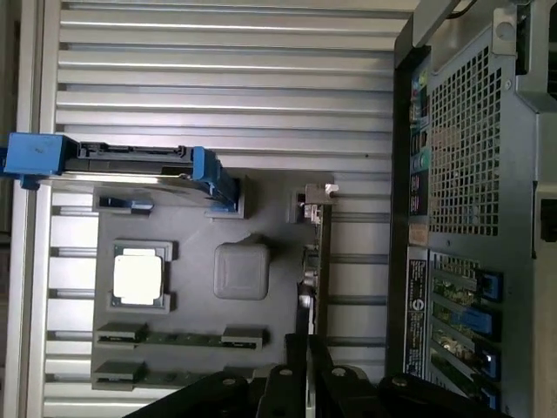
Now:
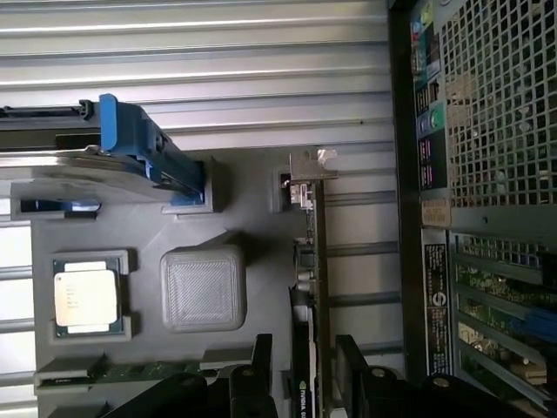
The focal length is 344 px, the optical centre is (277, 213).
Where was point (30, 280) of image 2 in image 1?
[94, 260]
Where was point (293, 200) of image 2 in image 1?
[306, 215]
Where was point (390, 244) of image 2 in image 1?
[382, 256]
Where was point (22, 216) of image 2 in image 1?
[99, 209]
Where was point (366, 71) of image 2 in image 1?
[374, 115]
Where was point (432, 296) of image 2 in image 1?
[412, 302]
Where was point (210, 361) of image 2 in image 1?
[229, 336]
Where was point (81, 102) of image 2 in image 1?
[179, 146]
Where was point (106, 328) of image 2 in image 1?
[151, 302]
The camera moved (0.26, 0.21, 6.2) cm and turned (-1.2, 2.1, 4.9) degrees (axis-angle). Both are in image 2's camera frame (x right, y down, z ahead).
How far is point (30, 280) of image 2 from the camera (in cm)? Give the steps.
Same point in image 1: (94, 260)
Lens distortion: small
Corrected for the turn = (94, 260) rotated by (1.2, -2.1, -4.9) degrees = (83, 270)
Parallax in x = 83 - 30 = 53 px
Pixels from centre = 83 - 277 = -194 px
Depth = (focal length * move right - pixels from centre * move ahead) / parallax = (344 * 0.26 - (-194) * 6.2) / 53 = (89.44 - (-1202.8)) / 53 = 1292.24 / 53 = 24.4 cm
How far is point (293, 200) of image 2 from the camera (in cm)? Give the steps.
Same point in image 1: (306, 215)
Lens distortion: small
Corrected for the turn = (306, 215) rotated by (1.2, -2.1, -4.9) degrees = (293, 206)
Parallax in y = 206 - 200 = 6 px, too small to triangulate
Depth by eye ~ 20.3 cm
